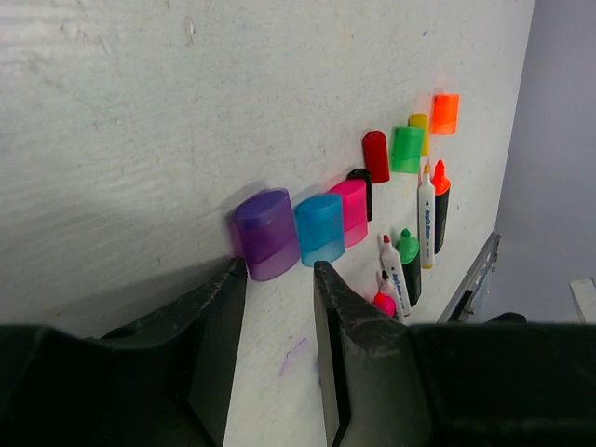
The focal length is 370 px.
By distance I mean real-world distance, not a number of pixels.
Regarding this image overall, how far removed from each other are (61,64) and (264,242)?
0.286 feet

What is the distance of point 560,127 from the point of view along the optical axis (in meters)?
0.586

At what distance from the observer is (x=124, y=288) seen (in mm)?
114

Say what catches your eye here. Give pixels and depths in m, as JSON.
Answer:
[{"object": "green-tipped marker", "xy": [409, 262], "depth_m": 0.282}, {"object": "orange-tipped marker", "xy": [440, 206], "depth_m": 0.319}]

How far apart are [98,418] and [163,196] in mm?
79

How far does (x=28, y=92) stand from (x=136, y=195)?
3.7cm

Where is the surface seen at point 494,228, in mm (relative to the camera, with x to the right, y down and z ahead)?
(409, 3, 728)

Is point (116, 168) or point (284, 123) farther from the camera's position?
point (284, 123)

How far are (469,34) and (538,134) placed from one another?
1.263ft

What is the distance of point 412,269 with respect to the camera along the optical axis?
29.4 cm

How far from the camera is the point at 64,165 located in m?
0.093

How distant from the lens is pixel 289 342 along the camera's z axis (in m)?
0.199

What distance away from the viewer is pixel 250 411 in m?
0.184

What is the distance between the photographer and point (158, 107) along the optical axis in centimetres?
10.9

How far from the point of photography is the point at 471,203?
0.483 metres

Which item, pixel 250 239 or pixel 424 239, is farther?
pixel 424 239

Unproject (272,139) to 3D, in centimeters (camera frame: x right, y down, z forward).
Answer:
(-0.8, -3.6, 15.2)
